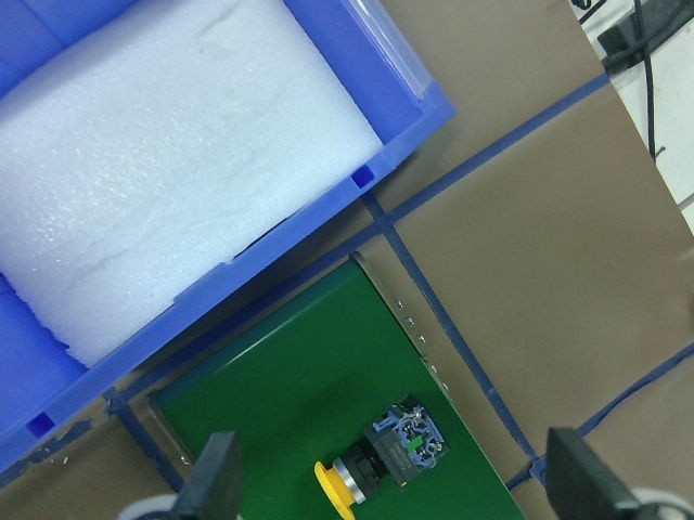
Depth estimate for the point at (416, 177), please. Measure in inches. 15.8 inches.
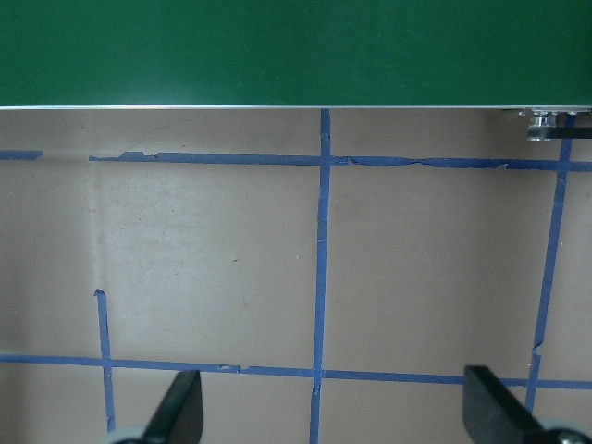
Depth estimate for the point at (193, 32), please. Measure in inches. 14.0 inches.
